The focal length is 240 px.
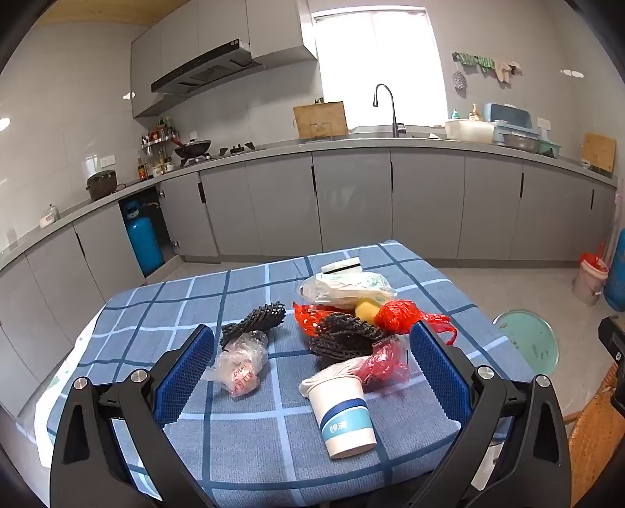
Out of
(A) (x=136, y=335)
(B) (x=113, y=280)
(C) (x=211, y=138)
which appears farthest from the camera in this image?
(C) (x=211, y=138)

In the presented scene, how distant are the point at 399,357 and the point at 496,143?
151.5cm

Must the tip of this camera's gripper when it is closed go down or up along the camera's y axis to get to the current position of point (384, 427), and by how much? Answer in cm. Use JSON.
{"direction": "down", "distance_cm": 17.0}

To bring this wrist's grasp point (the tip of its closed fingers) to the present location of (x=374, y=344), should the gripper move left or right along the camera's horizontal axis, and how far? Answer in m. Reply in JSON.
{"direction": "right", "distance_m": 0.076}

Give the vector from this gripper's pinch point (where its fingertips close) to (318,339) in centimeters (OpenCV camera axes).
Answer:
(1.2, 7.6, 18.0)

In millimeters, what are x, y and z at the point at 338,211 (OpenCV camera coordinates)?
(167, -259, 1365)

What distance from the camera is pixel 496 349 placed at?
27.9 centimetres

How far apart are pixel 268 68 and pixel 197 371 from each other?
2109 mm

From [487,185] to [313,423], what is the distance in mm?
1394

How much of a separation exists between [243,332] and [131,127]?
98.20 inches

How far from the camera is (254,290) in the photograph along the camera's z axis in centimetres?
53.4

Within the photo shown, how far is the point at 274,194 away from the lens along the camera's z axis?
141.7 centimetres

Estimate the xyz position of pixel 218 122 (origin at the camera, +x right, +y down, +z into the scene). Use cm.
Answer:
(-81.8, -120.0, 181.9)

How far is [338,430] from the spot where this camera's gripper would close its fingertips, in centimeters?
15.2

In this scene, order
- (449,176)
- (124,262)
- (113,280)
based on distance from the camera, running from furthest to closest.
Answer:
(124,262) → (113,280) → (449,176)

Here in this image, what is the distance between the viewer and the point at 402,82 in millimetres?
1339

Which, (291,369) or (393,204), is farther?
(393,204)

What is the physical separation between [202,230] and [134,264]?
1.964 feet

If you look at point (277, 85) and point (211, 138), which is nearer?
point (277, 85)

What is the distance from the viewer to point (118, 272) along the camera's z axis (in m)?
1.27

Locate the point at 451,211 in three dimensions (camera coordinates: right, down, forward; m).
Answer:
(0.794, -0.253, 1.174)

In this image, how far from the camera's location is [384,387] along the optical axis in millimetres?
281

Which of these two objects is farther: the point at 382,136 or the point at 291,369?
the point at 382,136

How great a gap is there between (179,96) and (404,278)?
2.32 meters

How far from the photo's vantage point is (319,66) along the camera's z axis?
141.6 cm

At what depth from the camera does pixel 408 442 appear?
0.20 m

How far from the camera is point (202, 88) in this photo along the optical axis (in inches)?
64.01
